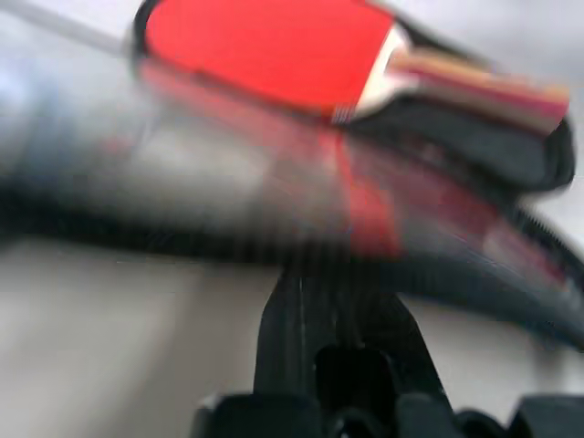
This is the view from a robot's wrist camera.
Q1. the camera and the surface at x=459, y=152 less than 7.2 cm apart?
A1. No.

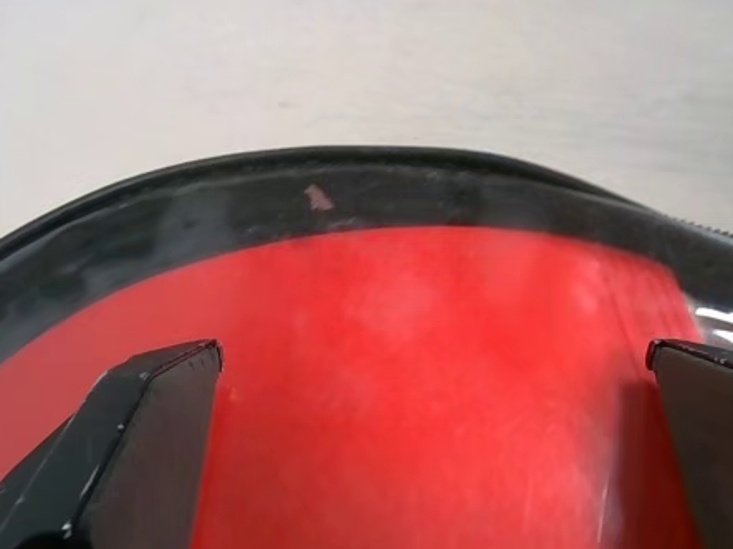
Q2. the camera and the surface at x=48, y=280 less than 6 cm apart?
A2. No.

